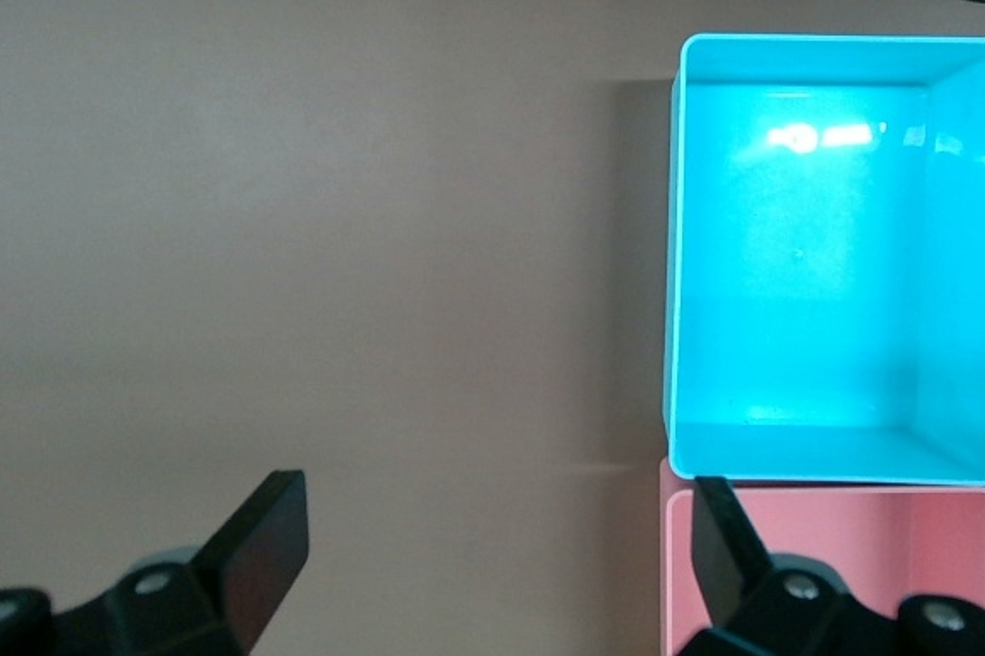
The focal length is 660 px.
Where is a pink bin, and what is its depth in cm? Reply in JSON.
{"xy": [897, 541], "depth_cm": 57.5}
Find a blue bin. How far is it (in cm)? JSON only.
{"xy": [848, 164], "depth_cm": 56.7}
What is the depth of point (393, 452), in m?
0.585
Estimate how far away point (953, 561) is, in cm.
52.3
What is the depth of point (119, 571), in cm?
59.5
